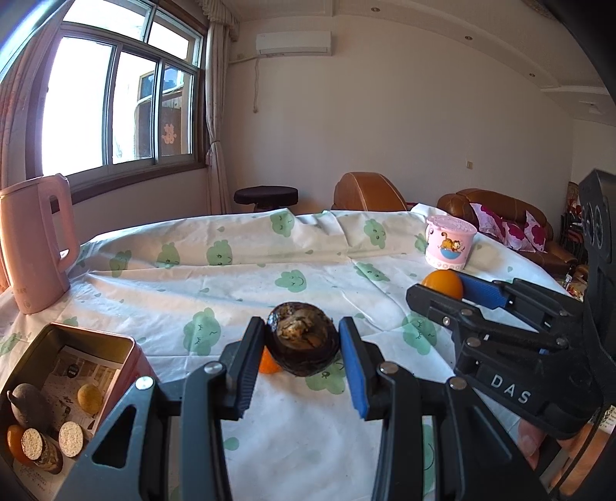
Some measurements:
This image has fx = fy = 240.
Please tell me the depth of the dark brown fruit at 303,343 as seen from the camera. 4.1 inches.
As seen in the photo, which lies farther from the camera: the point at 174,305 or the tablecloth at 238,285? The tablecloth at 238,285.
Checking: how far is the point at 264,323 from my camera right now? 4.5 inches.
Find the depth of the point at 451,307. 4.4 inches.
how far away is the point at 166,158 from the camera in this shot 60.8 inches.
